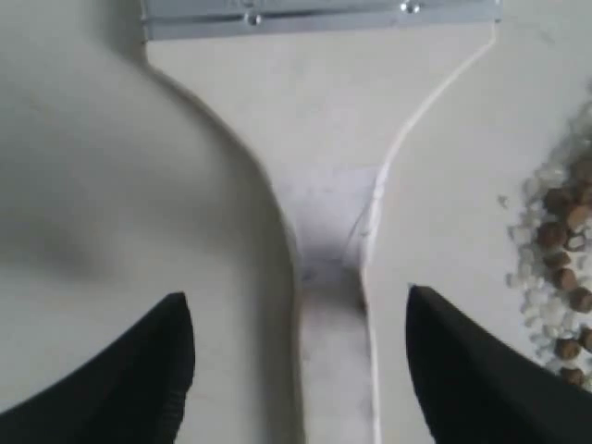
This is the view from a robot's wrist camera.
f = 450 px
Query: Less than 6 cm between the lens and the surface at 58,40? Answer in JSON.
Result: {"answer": false}
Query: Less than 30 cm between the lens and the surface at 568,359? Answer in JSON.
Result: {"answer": true}
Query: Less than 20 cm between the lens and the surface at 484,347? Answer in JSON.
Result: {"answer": true}
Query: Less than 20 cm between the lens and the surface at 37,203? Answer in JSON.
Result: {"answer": true}
